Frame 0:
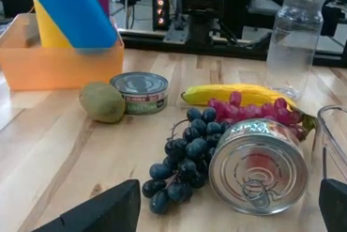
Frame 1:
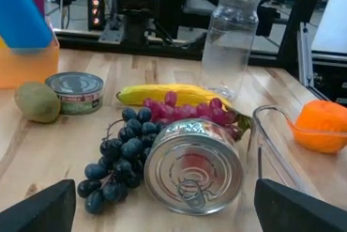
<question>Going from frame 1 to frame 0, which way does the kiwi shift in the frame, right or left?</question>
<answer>right</answer>
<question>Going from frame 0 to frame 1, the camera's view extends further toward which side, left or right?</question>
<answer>right</answer>
